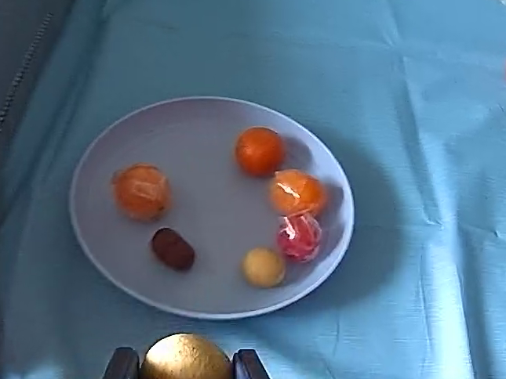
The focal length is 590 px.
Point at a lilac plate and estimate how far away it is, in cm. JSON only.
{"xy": [95, 200], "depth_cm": 39.8}
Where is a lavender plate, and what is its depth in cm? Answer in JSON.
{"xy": [95, 238], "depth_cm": 37.8}
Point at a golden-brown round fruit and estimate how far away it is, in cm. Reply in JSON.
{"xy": [186, 378], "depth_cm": 13.0}
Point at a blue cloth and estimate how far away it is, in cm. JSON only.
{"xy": [479, 200], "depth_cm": 42.8}
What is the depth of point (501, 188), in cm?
43.7
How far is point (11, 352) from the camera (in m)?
0.334
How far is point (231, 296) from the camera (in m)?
0.367
